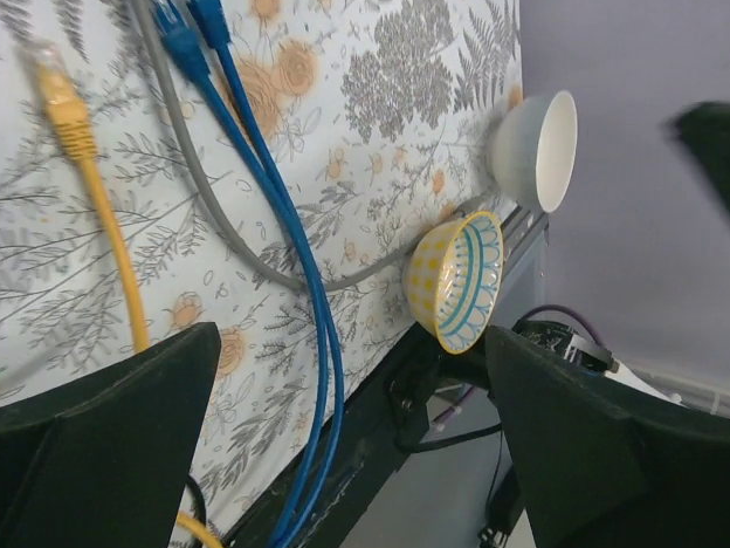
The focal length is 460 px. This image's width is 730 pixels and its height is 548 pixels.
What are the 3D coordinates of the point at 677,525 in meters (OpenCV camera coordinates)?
(0.043, 0.035, 0.064)

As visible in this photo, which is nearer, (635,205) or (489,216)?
(489,216)

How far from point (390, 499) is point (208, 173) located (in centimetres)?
37.5

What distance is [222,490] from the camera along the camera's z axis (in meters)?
0.29

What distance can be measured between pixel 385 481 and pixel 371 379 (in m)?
0.12

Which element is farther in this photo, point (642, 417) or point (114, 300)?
point (114, 300)

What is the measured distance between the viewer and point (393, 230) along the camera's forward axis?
1.248 feet

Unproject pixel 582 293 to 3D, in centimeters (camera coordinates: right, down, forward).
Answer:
(32.2, 2.9, 68.6)

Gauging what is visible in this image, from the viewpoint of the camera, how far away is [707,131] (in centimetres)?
15.0

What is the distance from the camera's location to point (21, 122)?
0.17 meters

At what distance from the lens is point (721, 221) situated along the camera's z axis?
0.52 m

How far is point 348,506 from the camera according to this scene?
0.40 meters

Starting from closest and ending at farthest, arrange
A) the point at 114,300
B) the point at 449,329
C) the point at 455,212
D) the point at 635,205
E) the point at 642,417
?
1. the point at 642,417
2. the point at 114,300
3. the point at 449,329
4. the point at 455,212
5. the point at 635,205

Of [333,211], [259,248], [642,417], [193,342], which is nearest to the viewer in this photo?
[642,417]

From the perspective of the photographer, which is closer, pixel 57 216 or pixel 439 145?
pixel 57 216

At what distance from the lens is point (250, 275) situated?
0.27m

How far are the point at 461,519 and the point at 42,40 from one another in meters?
0.69

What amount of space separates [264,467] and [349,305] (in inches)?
5.12

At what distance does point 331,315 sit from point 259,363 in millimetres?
56

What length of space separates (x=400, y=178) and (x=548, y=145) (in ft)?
0.66

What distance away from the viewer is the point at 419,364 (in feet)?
1.44

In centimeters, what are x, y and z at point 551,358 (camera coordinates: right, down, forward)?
(4.5, 2.0, 11.1)

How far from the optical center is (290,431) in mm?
325
